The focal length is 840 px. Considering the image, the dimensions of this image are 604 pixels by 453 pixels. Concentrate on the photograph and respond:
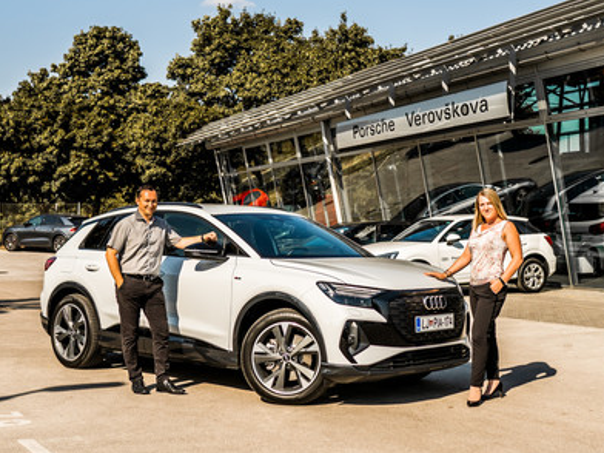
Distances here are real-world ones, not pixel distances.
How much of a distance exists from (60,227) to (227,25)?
1044 inches

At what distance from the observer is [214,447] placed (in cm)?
536

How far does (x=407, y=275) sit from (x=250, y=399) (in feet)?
5.40

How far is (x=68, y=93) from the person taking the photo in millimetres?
54039

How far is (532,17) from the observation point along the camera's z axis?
1953 cm

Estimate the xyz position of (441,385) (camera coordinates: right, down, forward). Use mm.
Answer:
(1267, 1449, 7680)

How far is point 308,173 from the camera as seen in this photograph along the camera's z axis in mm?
27486

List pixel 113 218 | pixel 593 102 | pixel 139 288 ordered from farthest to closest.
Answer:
1. pixel 593 102
2. pixel 113 218
3. pixel 139 288

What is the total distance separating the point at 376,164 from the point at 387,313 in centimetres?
1743

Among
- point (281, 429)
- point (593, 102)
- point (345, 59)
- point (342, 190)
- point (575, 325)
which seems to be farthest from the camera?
point (345, 59)

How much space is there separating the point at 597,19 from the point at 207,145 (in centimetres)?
2084

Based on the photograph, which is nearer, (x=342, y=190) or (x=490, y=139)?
(x=490, y=139)

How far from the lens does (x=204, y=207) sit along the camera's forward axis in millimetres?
8024

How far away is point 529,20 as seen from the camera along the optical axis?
19321 millimetres

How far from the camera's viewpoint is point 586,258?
662 inches

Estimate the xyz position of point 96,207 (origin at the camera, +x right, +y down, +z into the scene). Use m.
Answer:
(-10.74, -1.01, 43.76)

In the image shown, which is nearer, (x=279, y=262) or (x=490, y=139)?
(x=279, y=262)

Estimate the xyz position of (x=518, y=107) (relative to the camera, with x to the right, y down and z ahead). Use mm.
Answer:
(4615, -2548, 18023)

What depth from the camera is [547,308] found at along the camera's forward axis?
1379 cm

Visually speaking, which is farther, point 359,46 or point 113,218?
point 359,46

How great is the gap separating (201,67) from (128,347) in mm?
50318

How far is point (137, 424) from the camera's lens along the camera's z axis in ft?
19.7

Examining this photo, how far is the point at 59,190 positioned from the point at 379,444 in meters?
38.7
